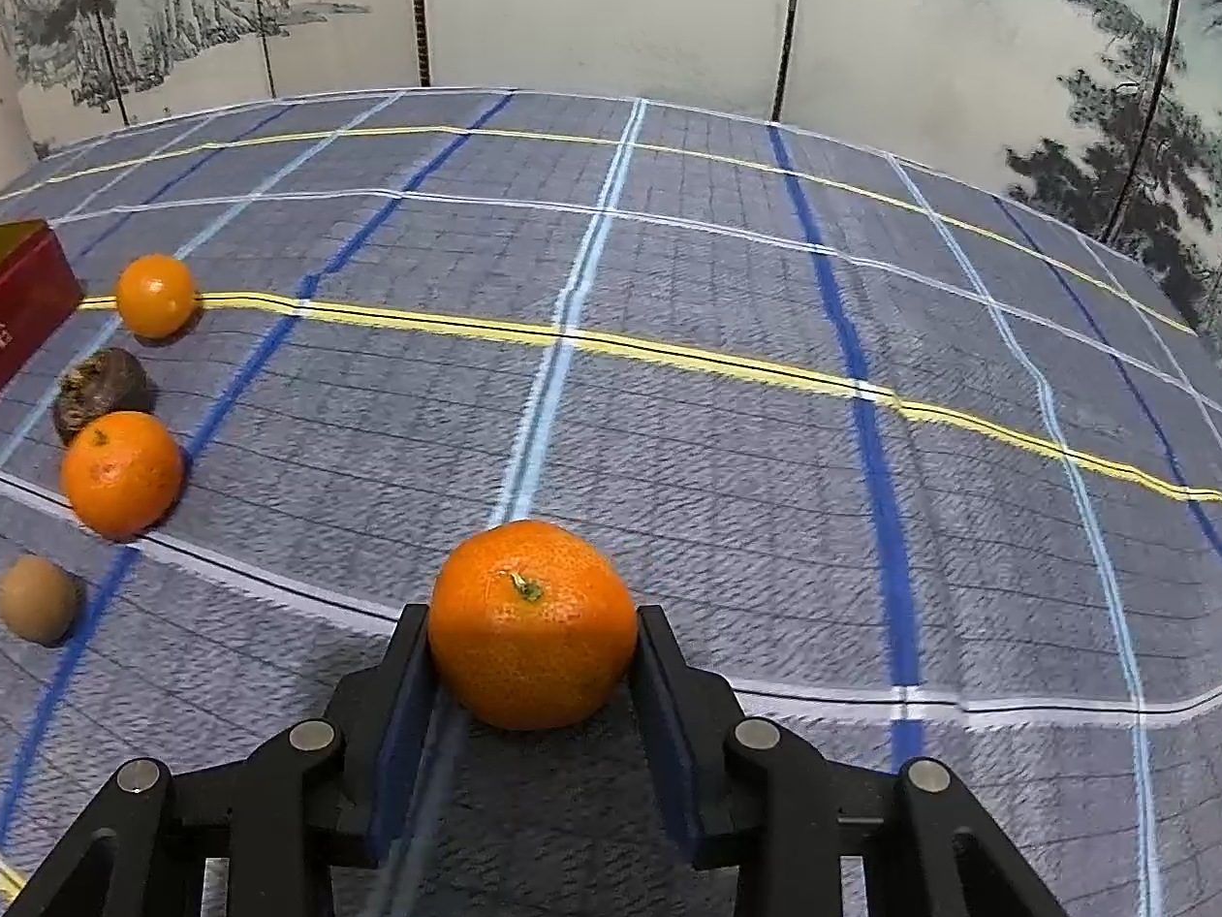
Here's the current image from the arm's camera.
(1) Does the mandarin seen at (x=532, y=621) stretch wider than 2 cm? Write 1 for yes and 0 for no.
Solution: 1
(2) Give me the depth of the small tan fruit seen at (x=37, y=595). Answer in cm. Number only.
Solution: 11.1
